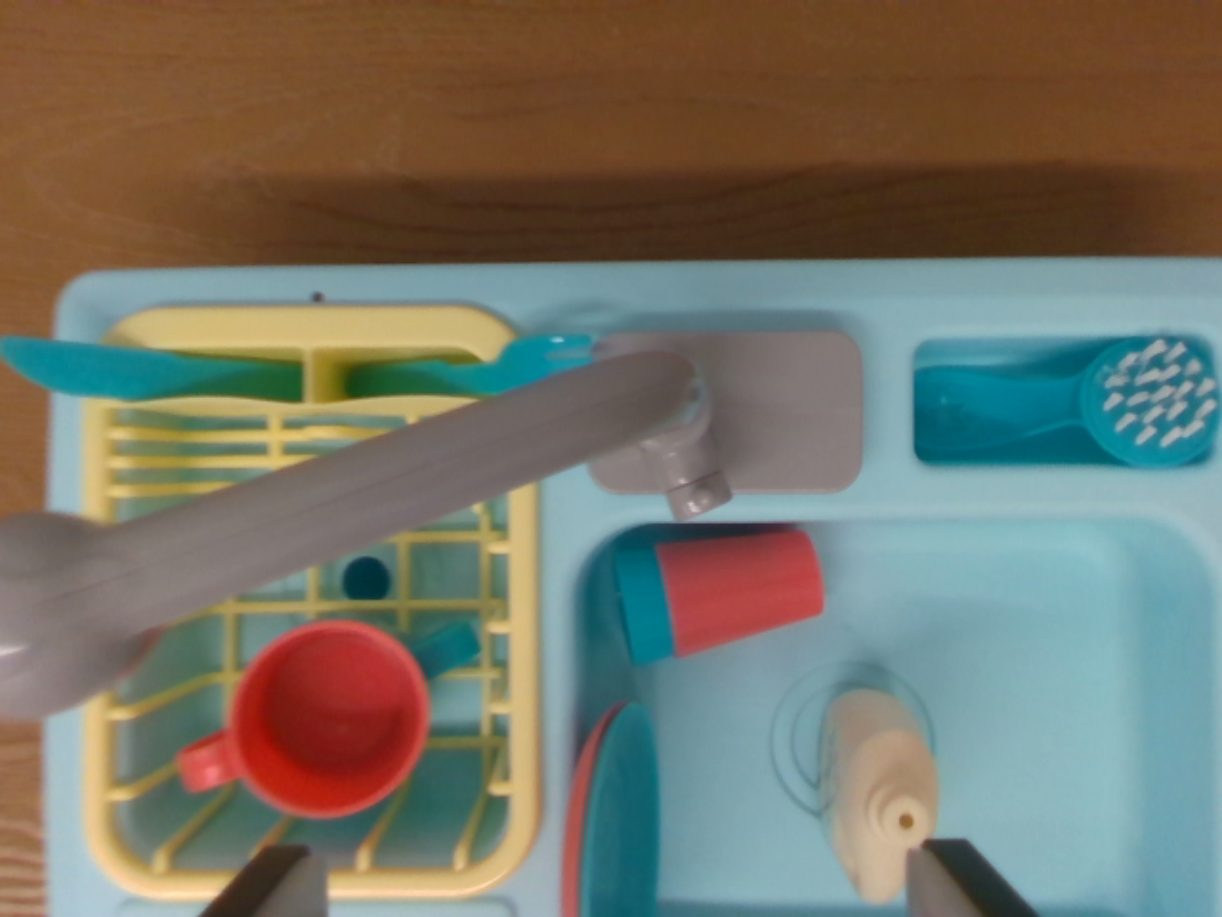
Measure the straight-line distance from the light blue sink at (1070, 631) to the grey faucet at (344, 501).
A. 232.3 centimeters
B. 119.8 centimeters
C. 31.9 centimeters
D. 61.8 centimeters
C. 31.9 centimeters
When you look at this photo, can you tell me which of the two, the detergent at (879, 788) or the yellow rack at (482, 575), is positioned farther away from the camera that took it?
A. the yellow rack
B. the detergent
A. the yellow rack
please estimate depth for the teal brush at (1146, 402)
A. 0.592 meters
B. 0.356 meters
B. 0.356 meters
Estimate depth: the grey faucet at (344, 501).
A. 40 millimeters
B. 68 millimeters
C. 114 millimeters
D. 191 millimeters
D. 191 millimeters
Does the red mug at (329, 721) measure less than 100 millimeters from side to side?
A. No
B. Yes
B. Yes
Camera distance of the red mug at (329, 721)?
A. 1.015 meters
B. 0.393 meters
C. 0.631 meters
B. 0.393 meters
